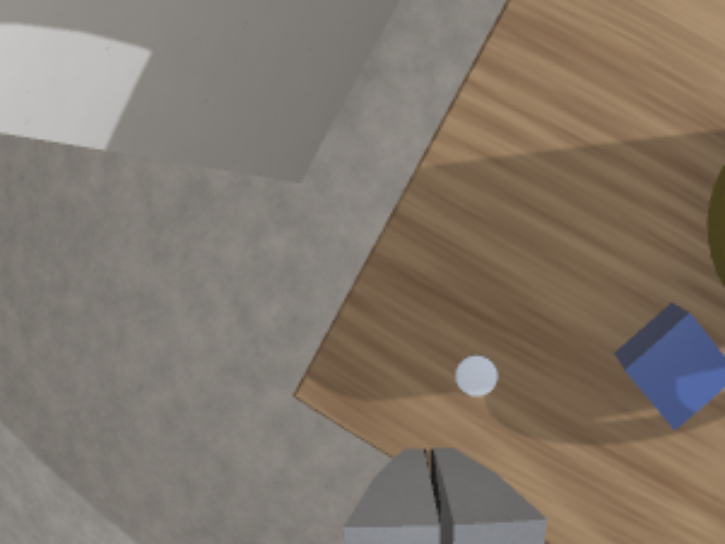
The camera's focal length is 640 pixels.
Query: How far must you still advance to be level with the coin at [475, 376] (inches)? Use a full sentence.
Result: Depth-wise, along the approach, the coin at [475, 376] lies in front of the fingers by 4.2 in.
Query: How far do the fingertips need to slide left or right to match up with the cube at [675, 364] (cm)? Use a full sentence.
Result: Measured left/right from the fingertips, the cube at [675, 364] sits 9.8 cm to the right.
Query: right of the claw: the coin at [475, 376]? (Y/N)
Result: Y
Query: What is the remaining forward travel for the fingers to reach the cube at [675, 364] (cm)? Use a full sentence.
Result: The remaining forward travel before the fingers are even with the cube at [675, 364] is 6.2 cm.
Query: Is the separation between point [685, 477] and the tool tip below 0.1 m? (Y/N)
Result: N
